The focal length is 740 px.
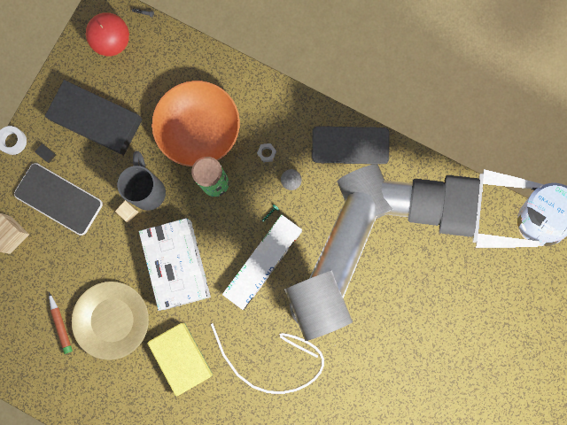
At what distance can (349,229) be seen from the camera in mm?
1105

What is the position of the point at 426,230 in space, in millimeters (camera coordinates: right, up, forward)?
(271, -34, 1393)

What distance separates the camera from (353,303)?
138.0cm

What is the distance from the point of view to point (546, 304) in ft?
4.50

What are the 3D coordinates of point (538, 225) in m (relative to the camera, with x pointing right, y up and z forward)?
(0.380, -0.019, 1.097)

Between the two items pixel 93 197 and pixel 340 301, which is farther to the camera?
pixel 93 197

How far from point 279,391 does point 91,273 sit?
42.0cm

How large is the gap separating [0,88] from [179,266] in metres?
1.28

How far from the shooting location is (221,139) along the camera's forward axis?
141.8 centimetres

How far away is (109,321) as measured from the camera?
1.38 m

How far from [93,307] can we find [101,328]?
41 mm

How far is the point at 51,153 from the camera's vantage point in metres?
1.42

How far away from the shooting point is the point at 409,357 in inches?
53.76

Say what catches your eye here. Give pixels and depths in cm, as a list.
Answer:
- plate [110,320]: 138.4 cm
- mug [141,185]: 141.5 cm

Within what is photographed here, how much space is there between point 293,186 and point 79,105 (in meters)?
0.44

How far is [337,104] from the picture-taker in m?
1.43

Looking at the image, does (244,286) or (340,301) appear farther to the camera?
(244,286)
